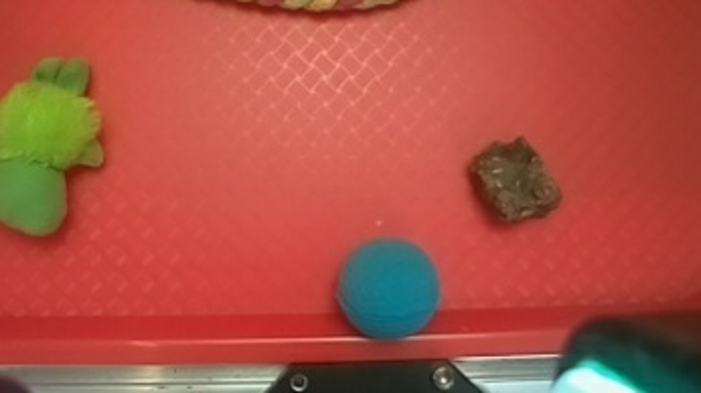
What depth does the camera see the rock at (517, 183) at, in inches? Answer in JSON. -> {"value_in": 11.2}
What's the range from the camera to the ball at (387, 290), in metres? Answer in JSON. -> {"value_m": 0.269}
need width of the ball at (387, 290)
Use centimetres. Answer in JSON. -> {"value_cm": 4.1}
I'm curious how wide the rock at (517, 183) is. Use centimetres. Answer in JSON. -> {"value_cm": 3.2}
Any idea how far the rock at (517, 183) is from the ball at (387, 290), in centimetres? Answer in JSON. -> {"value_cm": 7.3}
